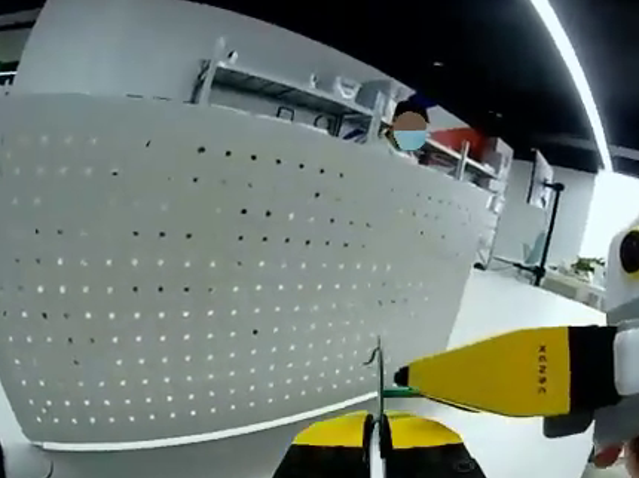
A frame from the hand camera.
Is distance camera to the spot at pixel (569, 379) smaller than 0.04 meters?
No.
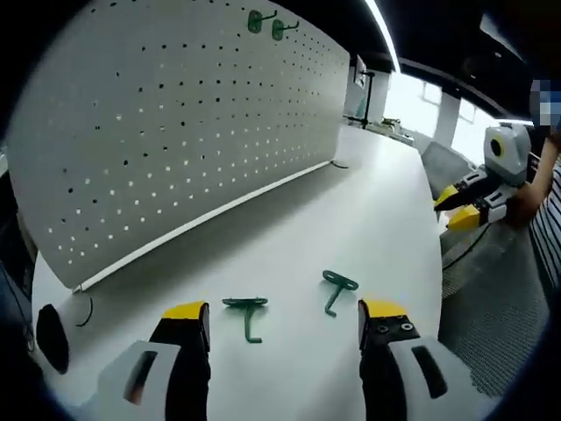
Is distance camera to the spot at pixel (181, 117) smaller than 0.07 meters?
No.
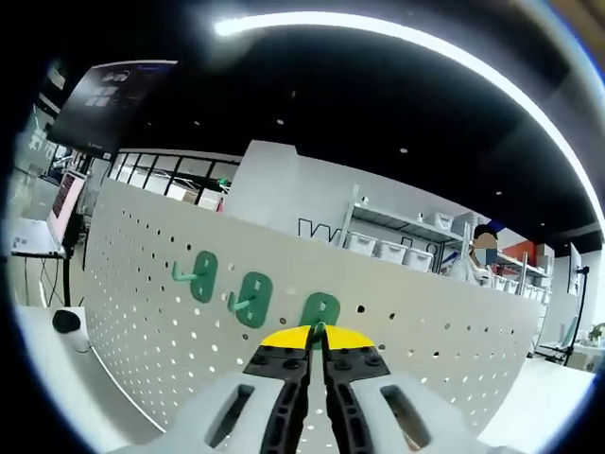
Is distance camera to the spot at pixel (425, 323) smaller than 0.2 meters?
Yes.
